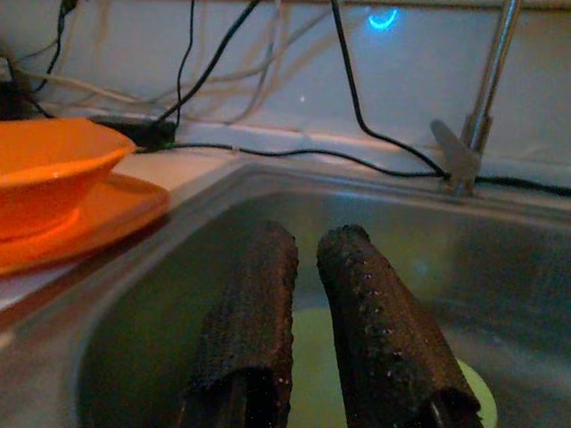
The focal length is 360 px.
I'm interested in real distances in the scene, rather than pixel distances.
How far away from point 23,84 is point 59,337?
574 millimetres

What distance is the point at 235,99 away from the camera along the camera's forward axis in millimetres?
492

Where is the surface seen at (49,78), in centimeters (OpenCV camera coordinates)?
(-36.5, -20.5, 55.1)

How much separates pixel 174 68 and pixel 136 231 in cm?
31.8

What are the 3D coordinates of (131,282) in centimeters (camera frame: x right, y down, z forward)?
(-9.2, 4.4, 21.5)

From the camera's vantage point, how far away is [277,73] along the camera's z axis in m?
0.461

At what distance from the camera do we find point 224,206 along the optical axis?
0.339m

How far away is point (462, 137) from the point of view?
1.299 ft

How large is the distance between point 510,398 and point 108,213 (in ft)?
1.404

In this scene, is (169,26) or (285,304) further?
(169,26)

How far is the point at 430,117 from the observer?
1.412 ft

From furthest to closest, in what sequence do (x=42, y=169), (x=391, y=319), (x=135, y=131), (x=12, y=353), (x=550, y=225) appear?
(x=135, y=131), (x=550, y=225), (x=42, y=169), (x=12, y=353), (x=391, y=319)

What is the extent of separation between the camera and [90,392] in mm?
157

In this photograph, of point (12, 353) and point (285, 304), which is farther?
point (12, 353)

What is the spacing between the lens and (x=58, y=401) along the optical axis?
0.134 m

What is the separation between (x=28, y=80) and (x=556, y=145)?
29.76 inches

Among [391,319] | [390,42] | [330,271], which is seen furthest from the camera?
[390,42]

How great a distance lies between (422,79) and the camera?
417 mm

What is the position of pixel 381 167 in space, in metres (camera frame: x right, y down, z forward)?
(0.126, -0.054, 0.457)

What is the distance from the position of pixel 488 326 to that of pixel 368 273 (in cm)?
41.3

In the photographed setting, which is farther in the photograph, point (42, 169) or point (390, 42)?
point (390, 42)

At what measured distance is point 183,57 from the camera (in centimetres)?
48.2

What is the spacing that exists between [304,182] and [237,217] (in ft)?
0.329
